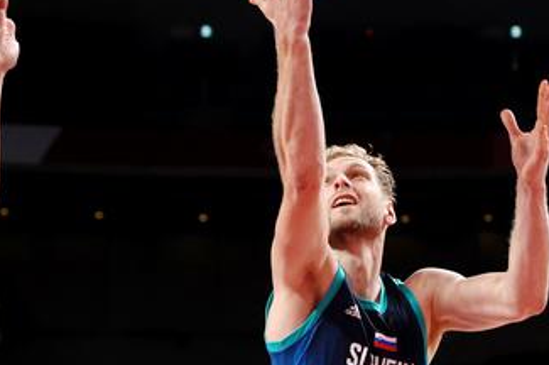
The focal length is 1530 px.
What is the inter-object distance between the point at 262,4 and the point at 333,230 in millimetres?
738

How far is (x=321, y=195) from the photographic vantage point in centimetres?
425

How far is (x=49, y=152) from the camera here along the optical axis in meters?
20.4

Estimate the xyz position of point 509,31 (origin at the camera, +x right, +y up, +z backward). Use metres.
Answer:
(3.43, 2.21, -22.73)

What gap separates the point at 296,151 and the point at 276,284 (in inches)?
17.2

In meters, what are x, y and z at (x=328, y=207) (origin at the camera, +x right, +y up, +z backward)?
(0.17, -0.08, -4.70)

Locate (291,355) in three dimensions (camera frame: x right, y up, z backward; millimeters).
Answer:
(49, -500, -4409)

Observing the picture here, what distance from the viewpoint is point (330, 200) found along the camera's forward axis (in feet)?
15.4

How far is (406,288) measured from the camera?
490 cm

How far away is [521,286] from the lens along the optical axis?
191 inches

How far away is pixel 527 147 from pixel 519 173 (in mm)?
113

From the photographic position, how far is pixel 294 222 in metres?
4.25

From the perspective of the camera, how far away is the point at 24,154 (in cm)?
2025

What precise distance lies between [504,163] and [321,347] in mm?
16761

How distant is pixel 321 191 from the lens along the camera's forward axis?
4251mm

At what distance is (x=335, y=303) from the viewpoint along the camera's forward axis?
4446mm
